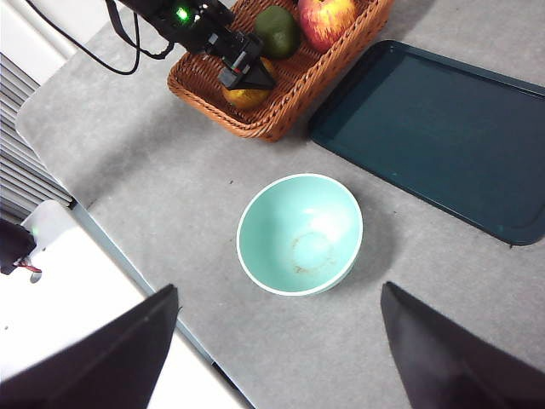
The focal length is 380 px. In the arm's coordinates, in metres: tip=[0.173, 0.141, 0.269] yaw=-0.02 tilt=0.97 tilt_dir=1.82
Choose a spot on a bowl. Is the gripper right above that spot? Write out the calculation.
Bowl: at (301, 234)
Where the gripper would land: (382, 384)
Offset right in the image ≈ -0.065 m
Offset up in the image ≈ 0.145 m
Image right, in the arm's axes = (cos(yaw), sin(yaw)) = (cos(-0.02), sin(-0.02)) = (1.000, -0.020)
Image up, in the arm's axes = (-sin(yaw), cos(yaw)) = (0.020, 1.000)
Move = offset right · image right + offset up · image up = -0.065 · (1.000, -0.020) + 0.145 · (0.020, 1.000) = (-0.062, 0.146) m
New position = tip + move = (0.173, 0.141) + (-0.062, 0.146) = (0.111, 0.287) m
Length of the move = √((-0.062)² + 0.146²) = 0.159 m
Lined up (within 0.02 m)? 0.159 ≥ 0.02, so no
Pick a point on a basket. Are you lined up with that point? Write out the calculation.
Basket: at (281, 68)
Where the gripper would land: (382, 384)
Offset right in the image ≈ -0.079 m
Offset up in the image ≈ 0.385 m
Image right, in the arm's axes = (cos(yaw), sin(yaw)) = (cos(-0.02), sin(-0.02)) = (1.000, -0.020)
Image up, in the arm's axes = (-sin(yaw), cos(yaw)) = (0.020, 1.000)
Move = offset right · image right + offset up · image up = -0.079 · (1.000, -0.020) + 0.385 · (0.020, 1.000) = (-0.071, 0.387) m
New position = tip + move = (0.173, 0.141) + (-0.071, 0.387) = (0.102, 0.528) m
Length of the move = √((-0.071)² + 0.387²) = 0.393 m
Lined up (within 0.02 m)? 0.393 ≥ 0.02, so no
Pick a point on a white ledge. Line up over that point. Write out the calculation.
White ledge: at (77, 298)
Where the gripper would land: (382, 384)
Offset right in the image ≈ -0.347 m
Offset up in the image ≈ 0.103 m
Image right, in the arm's axes = (cos(yaw), sin(yaw)) = (cos(-0.02), sin(-0.02)) = (1.000, -0.020)
Image up, in the arm's axes = (-sin(yaw), cos(yaw)) = (0.020, 1.000)
Move = offset right · image right + offset up · image up = -0.347 · (1.000, -0.020) + 0.103 · (0.020, 1.000) = (-0.345, 0.110) m
New position = tip + move = (0.173, 0.141) + (-0.345, 0.110) = (-0.172, 0.251) m
Length of the move = √((-0.345)² + 0.110²) = 0.362 m
Lined up before the move (within 0.02 m)? 0.362 ≥ 0.02, so no
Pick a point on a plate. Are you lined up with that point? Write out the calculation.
Plate: at (434, 128)
Where the gripper would land: (382, 384)
Offset right in the image ≈ 0.088 m
Offset up in the image ≈ 0.243 m
Image right, in the arm's axes = (cos(yaw), sin(yaw)) = (cos(-0.02), sin(-0.02)) = (1.000, -0.020)
Image up, in the arm's axes = (-sin(yaw), cos(yaw)) = (0.020, 1.000)
Move = offset right · image right + offset up · image up = 0.088 · (1.000, -0.020) + 0.243 · (0.020, 1.000) = (0.093, 0.241) m
New position = tip + move = (0.173, 0.141) + (0.093, 0.241) = (0.266, 0.382) m
Length of the move = √(0.093² + 0.241²) = 0.258 m
Lined up (within 0.02 m)? 0.258 ≥ 0.02, so no
